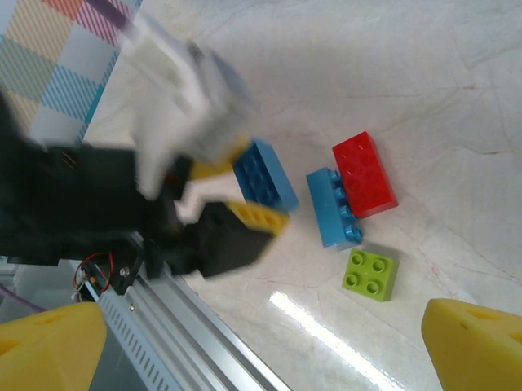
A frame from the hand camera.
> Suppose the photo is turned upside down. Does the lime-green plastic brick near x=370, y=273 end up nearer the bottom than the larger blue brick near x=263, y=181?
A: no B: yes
A
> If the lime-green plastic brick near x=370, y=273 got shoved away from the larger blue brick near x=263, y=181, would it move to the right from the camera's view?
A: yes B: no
A
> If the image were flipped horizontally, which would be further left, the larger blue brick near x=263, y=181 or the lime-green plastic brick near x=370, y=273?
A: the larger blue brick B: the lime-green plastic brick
B
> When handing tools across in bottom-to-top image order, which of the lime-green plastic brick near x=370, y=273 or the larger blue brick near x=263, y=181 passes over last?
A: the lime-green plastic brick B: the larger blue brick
B
